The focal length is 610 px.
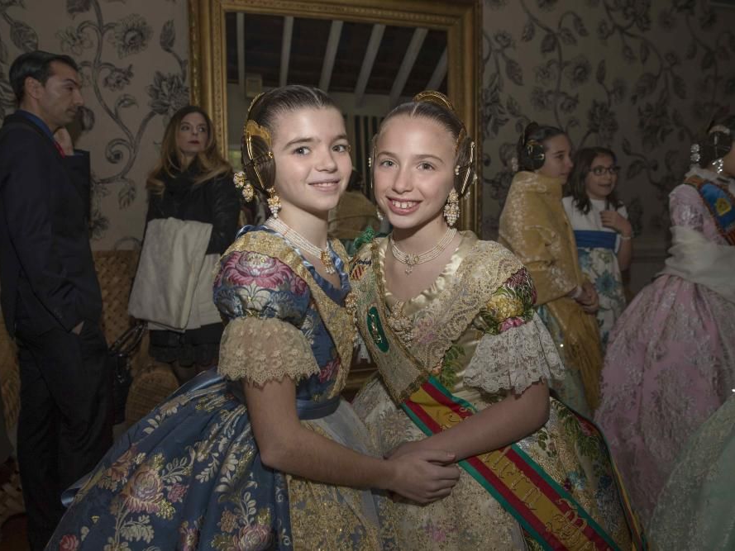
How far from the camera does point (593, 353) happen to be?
256cm

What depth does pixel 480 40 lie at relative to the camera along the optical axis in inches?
122

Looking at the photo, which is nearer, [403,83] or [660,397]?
[660,397]

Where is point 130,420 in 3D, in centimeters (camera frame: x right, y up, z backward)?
(-93, -57, -235)

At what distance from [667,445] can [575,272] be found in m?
0.78

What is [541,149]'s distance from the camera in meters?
2.70

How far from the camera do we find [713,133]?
248cm

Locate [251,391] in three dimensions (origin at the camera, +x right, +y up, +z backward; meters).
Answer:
(-0.17, -0.17, -0.90)

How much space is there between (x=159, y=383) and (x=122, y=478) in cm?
148

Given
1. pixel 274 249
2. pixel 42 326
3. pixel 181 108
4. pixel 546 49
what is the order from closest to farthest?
pixel 274 249, pixel 42 326, pixel 181 108, pixel 546 49

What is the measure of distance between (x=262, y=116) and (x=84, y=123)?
1.94 meters

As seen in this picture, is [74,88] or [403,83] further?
[403,83]

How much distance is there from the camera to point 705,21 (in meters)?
3.66

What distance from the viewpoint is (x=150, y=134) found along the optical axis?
2.68 m

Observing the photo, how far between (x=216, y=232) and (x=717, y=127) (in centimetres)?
205

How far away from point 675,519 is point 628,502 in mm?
325

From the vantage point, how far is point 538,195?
2.59 meters

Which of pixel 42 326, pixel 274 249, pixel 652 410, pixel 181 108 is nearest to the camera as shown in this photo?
pixel 274 249

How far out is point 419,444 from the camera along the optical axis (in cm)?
101

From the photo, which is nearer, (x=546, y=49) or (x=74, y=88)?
(x=74, y=88)

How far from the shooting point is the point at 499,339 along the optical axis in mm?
1008

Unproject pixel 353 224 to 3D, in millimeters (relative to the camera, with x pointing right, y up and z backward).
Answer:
(-64, 231, -2724)

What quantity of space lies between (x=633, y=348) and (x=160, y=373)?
183 centimetres
